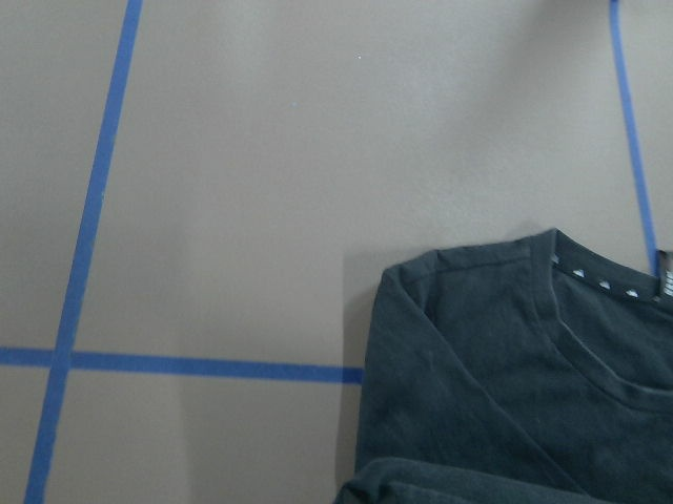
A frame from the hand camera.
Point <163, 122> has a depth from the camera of 33 cm.
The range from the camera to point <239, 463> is 28 cm.
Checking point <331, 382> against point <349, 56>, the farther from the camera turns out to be point <349, 56>.
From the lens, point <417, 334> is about 31 cm away.
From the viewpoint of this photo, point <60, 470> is 26 cm away.
